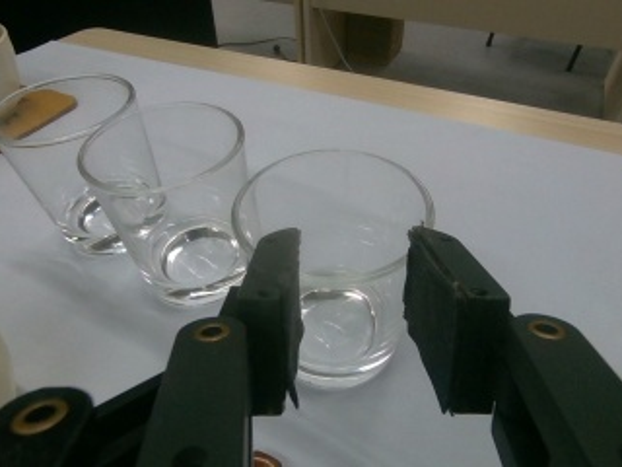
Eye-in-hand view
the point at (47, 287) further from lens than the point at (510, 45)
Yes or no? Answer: No
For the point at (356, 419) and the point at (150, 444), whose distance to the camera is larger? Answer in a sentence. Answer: Between the point at (356, 419) and the point at (150, 444), the more distant from the lens is the point at (356, 419).
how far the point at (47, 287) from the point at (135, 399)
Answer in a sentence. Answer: The distance from the point at (47, 287) to the point at (135, 399) is 0.218 m.
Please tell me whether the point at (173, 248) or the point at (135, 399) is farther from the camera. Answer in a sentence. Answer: Looking at the point at (173, 248) and the point at (135, 399), the one further back is the point at (173, 248).
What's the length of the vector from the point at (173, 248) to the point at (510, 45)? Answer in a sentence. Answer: The Euclidean distance from the point at (173, 248) to the point at (510, 45) measures 2.403 m.
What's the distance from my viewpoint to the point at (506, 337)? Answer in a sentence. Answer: Seen from the camera, the point at (506, 337) lies at a depth of 0.072 m.
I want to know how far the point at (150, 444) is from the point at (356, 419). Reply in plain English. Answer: Straight-line distance, the point at (150, 444) to the point at (356, 419): 0.151 m.
